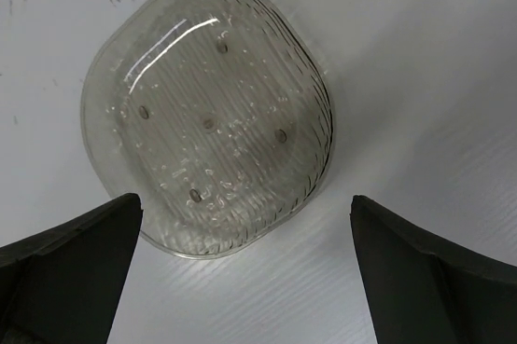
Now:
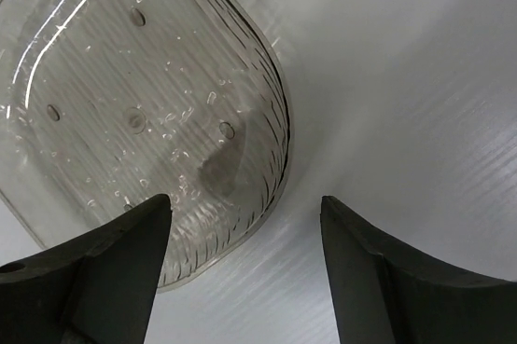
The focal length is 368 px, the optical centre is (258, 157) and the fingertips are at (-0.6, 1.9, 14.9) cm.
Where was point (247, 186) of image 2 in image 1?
[292, 180]
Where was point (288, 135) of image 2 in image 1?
[331, 140]
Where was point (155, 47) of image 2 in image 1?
[232, 69]
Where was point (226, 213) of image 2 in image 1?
[273, 200]
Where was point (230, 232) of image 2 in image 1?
[277, 213]
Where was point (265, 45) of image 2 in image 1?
[320, 72]
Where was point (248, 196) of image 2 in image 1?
[293, 187]
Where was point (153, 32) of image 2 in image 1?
[232, 58]
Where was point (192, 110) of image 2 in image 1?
[255, 118]
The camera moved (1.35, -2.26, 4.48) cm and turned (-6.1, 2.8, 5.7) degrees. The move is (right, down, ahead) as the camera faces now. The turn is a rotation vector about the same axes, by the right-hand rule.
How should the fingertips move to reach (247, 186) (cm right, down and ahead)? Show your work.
Match in image 1: (292, 180)
Lens distortion: small
With the camera's turn undone = (292, 180) rotated by (6.1, -2.8, -5.7) degrees = (274, 138)
Disparity in y = 138 − 186 = -48 px
Pixels from centre = 138 − 157 = -19 px
Depth = (focal length × move down − pixels from centre × move ahead) ÷ disparity = (368 × (-2.26) − (-19) × 4.48) ÷ (-48) = (-831.68 − (-85.12)) ÷ (-48) = -746.56 ÷ (-48) = 15.6 cm
Right of the camera = (x − centre x) × depth ÷ focal length = (247 − 258) × 15.6 ÷ 368 = -0.5 cm
Down from the camera = (y − centre y) × depth ÷ focal length = (186 − 157) × 15.6 ÷ 368 = 1.2 cm
From the fingertips = (right, down, depth) − fingertips = (-0.5, 1.2, 15.6) − (-0.6, 1.9, 14.9) = (0.1, -0.7, 0.7) cm
Would closing now pinch that exact spot? maybe
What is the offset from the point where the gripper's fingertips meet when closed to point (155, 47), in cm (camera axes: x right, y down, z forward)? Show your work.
Match in image 1: (232, 69)
Lens distortion: small
With the camera's turn undone = (232, 69) rotated by (6.1, -2.8, -5.7) degrees = (202, 30)
Disparity in x = 202 − 155 = 47 px
Pixels from centre = 202 − 258 = -56 px
Depth = (focal length × move right − pixels from centre × move ahead) ÷ disparity = (368 × 1.35 − (-56) × 4.48) ÷ 47 = (496.8 − (-250.88)) ÷ 47 = 747.68 ÷ 47 = 15.9 cm
Right of the camera = (x − centre x) × depth ÷ focal length = (155 − 258) × 15.9 ÷ 368 = -4.5 cm
Down from the camera = (y − centre y) × depth ÷ focal length = (47 − 157) × 15.9 ÷ 368 = -4.8 cm
From the fingertips = (right, down, depth) − fingertips = (-4.5, -4.8, 15.9) − (-0.6, 1.9, 14.9) = (-3.9, -6.7, 1.0) cm
Would closing now pinch that exact spot? no
